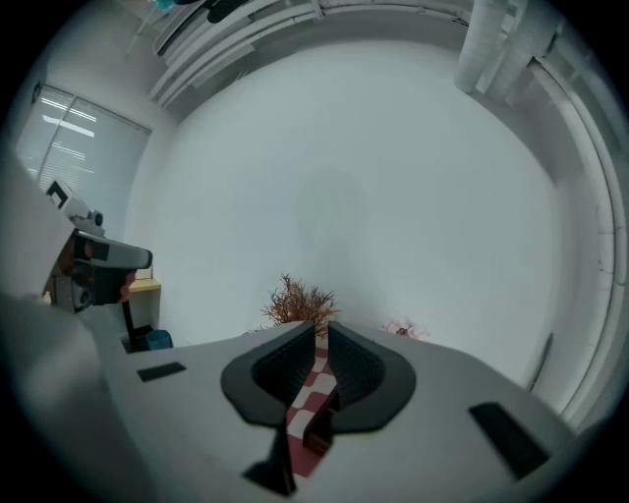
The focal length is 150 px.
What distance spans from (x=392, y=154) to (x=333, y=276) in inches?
18.68

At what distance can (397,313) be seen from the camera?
416mm

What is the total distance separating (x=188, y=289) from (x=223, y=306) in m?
0.368

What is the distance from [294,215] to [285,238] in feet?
0.295

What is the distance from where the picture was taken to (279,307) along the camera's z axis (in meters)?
0.466

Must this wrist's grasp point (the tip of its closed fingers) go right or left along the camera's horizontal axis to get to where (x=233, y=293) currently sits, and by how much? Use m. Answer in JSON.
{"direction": "left", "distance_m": 0.383}

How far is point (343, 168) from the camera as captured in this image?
1.606 feet

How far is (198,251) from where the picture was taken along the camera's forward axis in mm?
714

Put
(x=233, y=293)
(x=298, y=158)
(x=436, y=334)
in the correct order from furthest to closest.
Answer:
(x=233, y=293) > (x=298, y=158) > (x=436, y=334)

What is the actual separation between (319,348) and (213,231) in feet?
2.418

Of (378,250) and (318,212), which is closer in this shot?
(378,250)

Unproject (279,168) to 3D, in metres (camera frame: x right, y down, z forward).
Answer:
(-0.161, -0.341, 0.568)

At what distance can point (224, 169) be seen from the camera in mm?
678

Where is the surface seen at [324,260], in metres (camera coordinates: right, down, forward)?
(0.023, 0.037, 0.495)

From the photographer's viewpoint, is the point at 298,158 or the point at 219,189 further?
the point at 219,189

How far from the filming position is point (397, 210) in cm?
43.2

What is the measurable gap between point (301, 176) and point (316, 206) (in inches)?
5.79

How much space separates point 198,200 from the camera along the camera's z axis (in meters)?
0.736

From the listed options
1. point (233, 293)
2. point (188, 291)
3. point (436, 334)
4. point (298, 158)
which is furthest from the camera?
point (188, 291)

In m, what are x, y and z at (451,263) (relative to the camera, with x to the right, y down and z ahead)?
(0.419, 0.044, 0.374)

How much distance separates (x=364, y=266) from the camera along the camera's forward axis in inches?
17.96

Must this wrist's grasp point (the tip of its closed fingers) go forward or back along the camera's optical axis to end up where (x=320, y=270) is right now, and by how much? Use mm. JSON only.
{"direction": "forward", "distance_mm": 391}

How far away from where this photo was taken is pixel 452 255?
0.374 meters

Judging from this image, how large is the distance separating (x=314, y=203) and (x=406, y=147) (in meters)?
0.394

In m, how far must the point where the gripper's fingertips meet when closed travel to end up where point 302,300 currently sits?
0.378

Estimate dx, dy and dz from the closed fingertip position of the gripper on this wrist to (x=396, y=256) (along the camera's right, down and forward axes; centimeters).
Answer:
(24.9, -3.1, 32.1)

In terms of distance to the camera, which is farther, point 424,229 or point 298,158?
point 298,158
